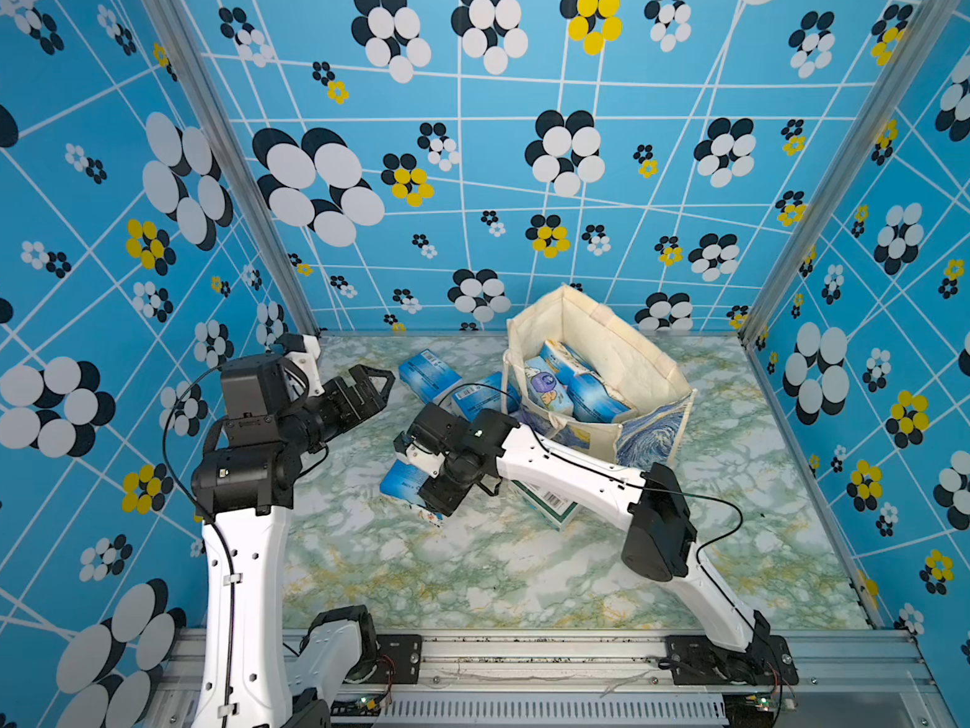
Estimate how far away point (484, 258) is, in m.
1.096
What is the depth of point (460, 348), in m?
1.207
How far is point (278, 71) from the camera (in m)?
0.795
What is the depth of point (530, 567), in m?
0.852
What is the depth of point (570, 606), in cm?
80.7
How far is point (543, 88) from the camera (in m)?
0.823
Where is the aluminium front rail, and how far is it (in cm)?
(462, 662), 76.4 cm
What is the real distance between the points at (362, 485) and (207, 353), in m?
0.389
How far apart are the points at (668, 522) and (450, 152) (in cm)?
77.5
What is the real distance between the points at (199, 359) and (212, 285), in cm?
14.7
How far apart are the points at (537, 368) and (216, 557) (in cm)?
62.6
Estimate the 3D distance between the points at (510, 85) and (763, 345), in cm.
89.8
